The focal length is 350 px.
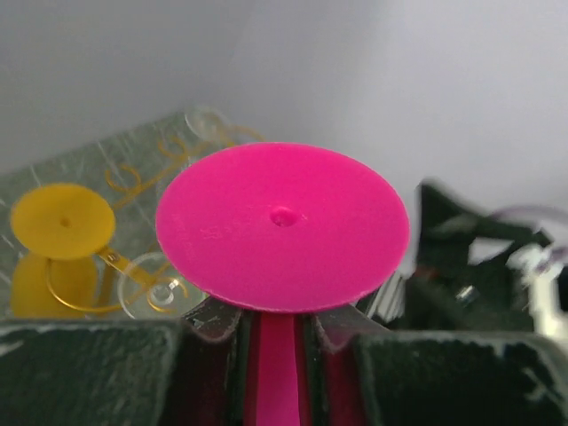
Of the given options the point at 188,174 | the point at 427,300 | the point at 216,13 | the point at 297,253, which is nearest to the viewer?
the point at 297,253

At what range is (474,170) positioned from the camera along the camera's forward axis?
0.774 meters

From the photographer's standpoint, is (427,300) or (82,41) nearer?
(427,300)

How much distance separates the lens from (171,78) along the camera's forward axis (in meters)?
0.831

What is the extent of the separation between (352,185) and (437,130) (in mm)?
760

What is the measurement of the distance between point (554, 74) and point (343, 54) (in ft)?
1.345

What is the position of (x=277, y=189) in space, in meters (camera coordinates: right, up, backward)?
(-0.002, 0.008, -0.109)

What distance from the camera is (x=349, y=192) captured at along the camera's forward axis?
10.7cm

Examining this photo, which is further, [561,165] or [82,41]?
[561,165]

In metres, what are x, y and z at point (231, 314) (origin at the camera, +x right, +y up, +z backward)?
(-0.012, -0.023, -0.081)

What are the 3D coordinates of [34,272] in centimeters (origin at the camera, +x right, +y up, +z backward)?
(-24.0, -5.5, -33.2)

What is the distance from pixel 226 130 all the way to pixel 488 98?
55.5 centimetres

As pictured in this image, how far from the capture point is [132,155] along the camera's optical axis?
81.0 centimetres

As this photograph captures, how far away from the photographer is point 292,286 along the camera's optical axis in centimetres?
8.2

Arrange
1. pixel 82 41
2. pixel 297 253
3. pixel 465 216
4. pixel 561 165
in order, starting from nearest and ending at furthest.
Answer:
pixel 297 253
pixel 465 216
pixel 82 41
pixel 561 165

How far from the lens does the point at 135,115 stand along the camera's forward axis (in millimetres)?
830

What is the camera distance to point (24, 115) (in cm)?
58.5

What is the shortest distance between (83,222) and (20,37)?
1.232 feet

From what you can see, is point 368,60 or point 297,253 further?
point 368,60

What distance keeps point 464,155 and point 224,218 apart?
0.804 metres

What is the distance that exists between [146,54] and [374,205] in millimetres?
752

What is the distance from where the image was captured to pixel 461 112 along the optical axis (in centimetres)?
73.4

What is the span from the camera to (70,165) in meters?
0.717
